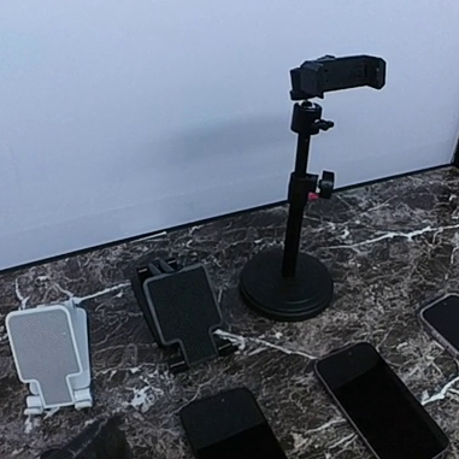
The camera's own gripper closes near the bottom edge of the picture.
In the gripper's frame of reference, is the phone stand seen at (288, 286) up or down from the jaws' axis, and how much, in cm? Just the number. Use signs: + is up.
-17.2
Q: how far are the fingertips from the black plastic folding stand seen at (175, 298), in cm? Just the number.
31.7
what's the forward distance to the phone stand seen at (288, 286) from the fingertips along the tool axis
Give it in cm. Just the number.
33.9
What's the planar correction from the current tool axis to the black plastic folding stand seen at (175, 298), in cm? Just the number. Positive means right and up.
(-11.6, -13.8)
